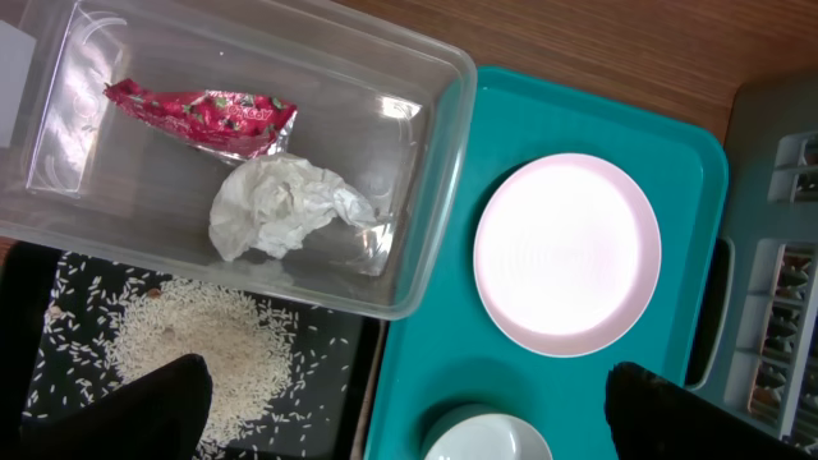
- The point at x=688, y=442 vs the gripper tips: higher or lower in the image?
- lower
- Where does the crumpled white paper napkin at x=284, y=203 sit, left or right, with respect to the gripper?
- left
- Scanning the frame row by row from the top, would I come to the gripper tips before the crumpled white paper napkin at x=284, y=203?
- no
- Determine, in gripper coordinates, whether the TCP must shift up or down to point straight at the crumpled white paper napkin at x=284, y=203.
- down
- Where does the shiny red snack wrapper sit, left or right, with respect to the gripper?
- left
